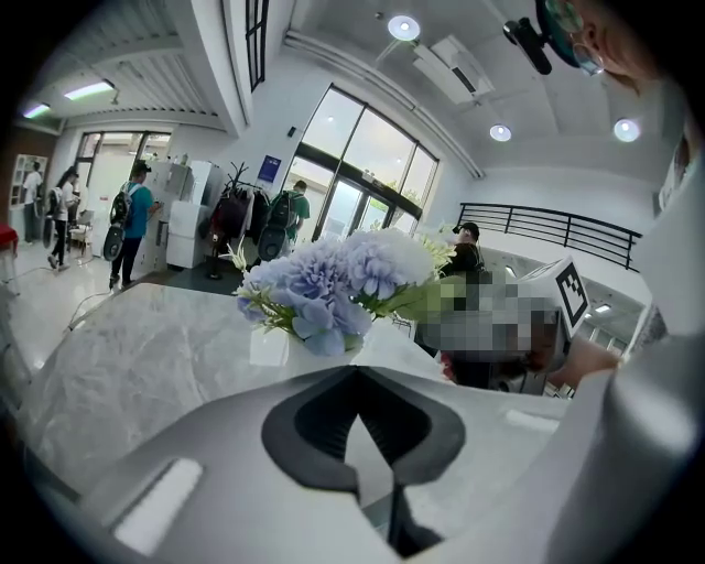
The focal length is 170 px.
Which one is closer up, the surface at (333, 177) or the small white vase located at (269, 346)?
The small white vase located at (269, 346).
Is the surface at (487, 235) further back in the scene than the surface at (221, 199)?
yes
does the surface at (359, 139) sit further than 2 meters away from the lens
yes
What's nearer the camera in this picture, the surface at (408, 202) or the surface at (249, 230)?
That's the surface at (249, 230).
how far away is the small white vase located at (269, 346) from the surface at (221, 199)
Straight line: 2.48 meters.
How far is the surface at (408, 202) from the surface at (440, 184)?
1.14 meters or so.
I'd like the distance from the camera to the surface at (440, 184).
About 3.85 meters from the camera.
